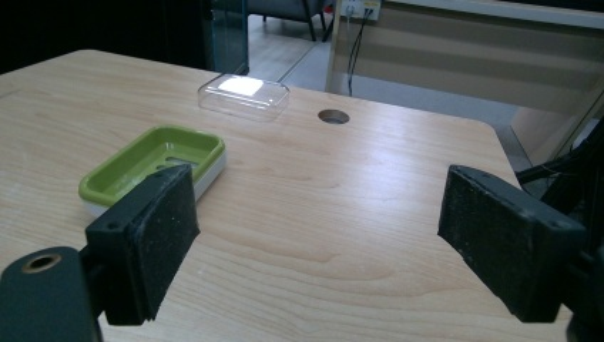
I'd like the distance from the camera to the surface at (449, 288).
10.1 inches.
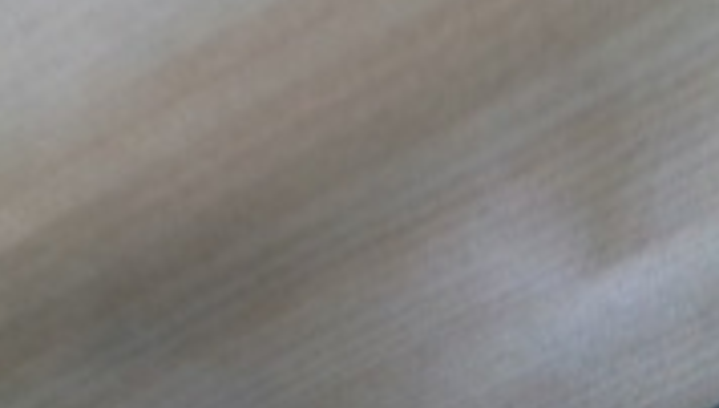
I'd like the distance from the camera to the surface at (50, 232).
4.5 inches.
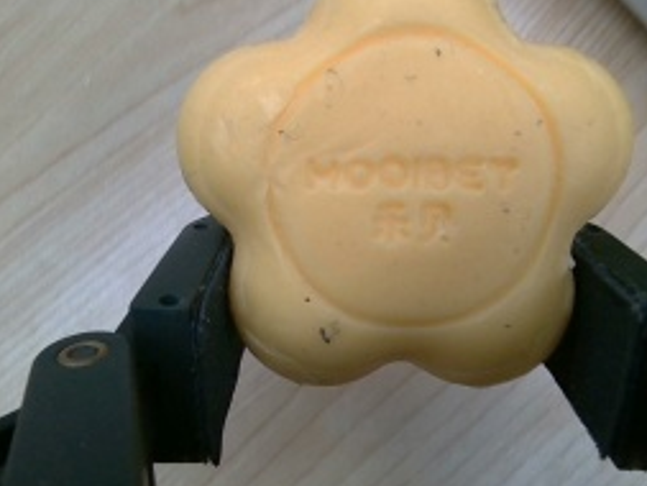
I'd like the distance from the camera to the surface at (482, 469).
5.6 inches.
